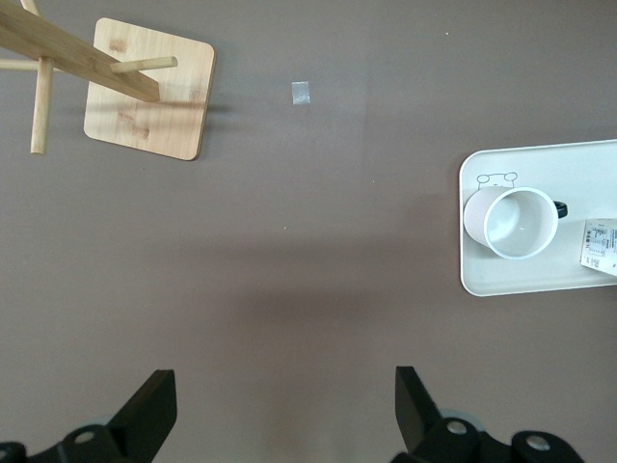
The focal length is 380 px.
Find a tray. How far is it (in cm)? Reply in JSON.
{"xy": [575, 173], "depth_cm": 54.7}
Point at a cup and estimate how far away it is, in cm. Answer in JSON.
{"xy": [513, 221], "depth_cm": 56.1}
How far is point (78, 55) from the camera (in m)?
0.328
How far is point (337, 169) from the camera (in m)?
0.543
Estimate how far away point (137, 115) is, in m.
0.523
